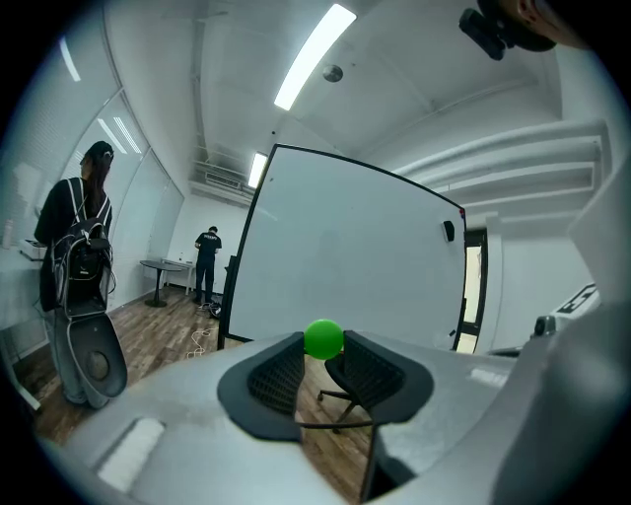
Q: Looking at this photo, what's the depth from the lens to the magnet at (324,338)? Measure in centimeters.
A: 10.4 cm
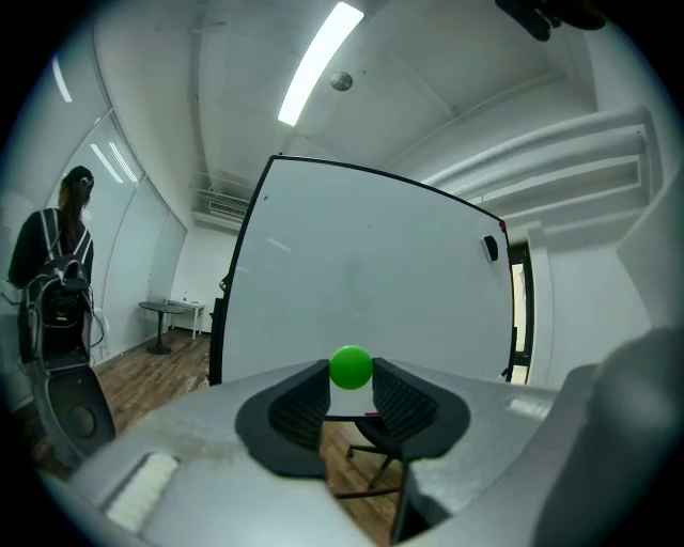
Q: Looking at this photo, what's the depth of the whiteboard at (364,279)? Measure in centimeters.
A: 50.5 cm
